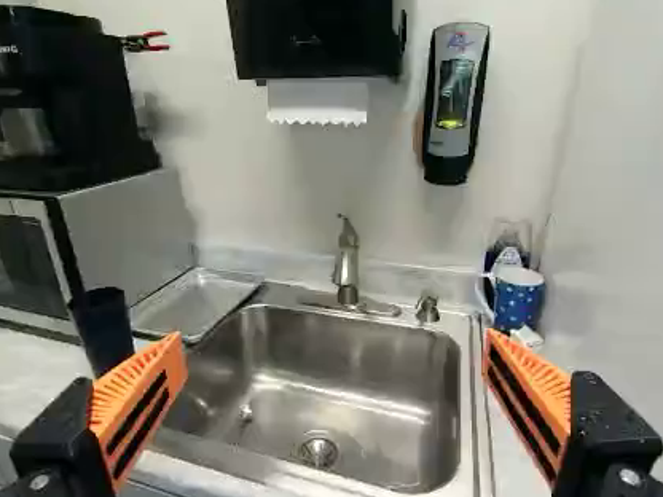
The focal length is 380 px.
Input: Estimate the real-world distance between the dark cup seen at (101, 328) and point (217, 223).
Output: 20.1 inches
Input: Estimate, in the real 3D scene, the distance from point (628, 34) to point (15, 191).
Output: 39.7 inches
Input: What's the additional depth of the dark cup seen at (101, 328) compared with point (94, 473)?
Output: 19.9 inches
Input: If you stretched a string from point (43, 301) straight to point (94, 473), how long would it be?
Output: 32.5 inches
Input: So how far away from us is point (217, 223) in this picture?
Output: 42.6 inches
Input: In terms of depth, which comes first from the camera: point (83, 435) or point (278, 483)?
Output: Point (83, 435)
